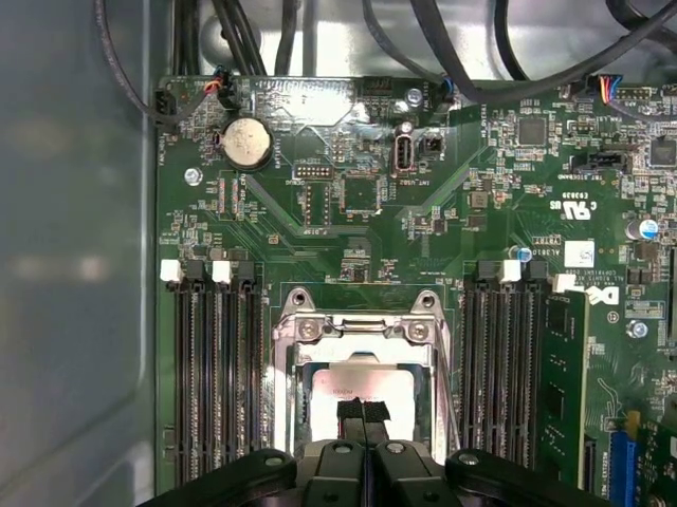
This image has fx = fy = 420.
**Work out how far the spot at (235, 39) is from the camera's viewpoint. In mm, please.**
190 mm

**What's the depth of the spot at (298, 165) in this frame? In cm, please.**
18.3 cm

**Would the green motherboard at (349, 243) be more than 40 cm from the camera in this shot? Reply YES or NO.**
NO

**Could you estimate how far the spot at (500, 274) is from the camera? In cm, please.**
16.8 cm

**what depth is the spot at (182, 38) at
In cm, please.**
19.5 cm

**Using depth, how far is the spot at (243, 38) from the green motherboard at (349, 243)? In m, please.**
0.106 m

